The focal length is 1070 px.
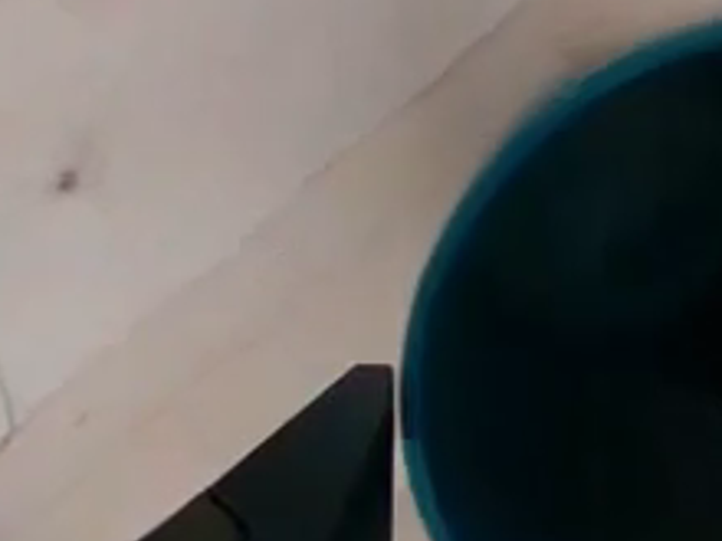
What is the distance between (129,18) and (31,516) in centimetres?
10.9

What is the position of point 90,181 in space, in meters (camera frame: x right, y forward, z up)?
(-0.054, 0.215, 0.018)

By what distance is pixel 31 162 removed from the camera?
215mm

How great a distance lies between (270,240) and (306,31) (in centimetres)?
4.2

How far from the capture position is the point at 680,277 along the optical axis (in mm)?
203

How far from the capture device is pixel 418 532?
0.225 metres

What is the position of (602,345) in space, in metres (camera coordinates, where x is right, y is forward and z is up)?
(0.048, 0.208, -0.015)

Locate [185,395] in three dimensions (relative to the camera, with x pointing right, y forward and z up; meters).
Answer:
(-0.036, 0.225, -0.026)

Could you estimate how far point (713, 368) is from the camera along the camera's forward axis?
20.4 centimetres

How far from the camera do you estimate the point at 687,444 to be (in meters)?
0.084

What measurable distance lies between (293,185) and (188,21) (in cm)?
3.8

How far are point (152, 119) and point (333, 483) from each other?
14.6 cm

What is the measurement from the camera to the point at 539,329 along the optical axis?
20.6cm

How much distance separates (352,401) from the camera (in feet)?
0.310

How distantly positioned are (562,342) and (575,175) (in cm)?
3.3

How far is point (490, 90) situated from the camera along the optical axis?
0.204m

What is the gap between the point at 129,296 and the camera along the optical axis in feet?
0.724
